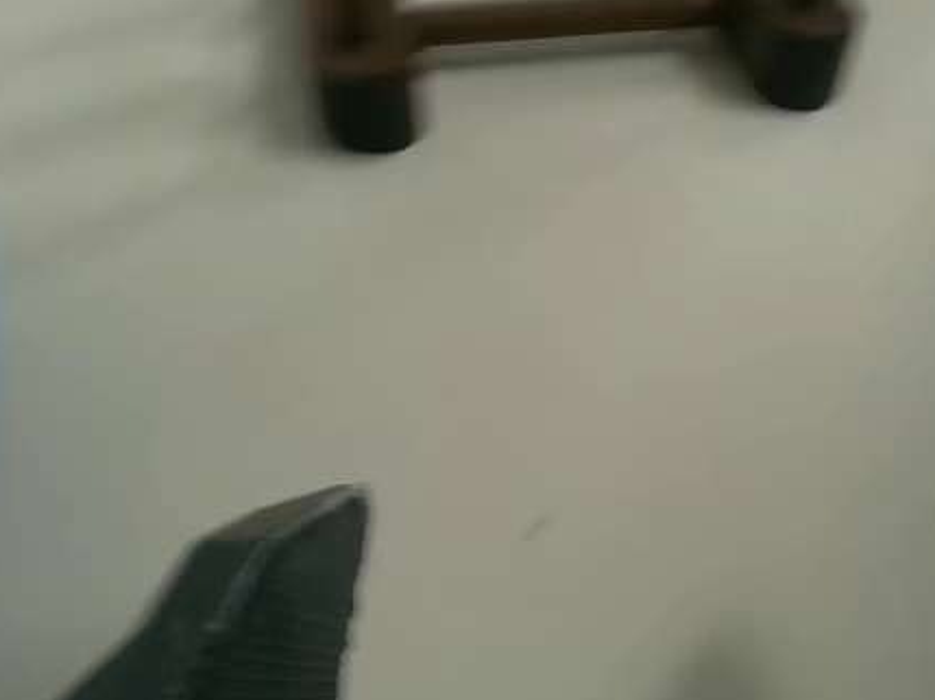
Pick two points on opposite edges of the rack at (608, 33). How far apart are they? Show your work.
Actual size ≈ 12.7 cm
Edge pixels: (308, 33), (853, 33)
Size in the image = 853 - 308 = 545 px
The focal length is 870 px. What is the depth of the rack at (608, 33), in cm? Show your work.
Depth = focal length * actual size / size in the image = 870 * 12.7 / 545 = 20.3 cm
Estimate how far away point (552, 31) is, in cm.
21.3
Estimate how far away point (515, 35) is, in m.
0.212
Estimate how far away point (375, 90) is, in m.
0.189
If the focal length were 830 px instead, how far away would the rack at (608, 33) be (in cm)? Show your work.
Depth = focal length * actual size / size in the image = 830 * 12.7 / 545 = 19.3 cm
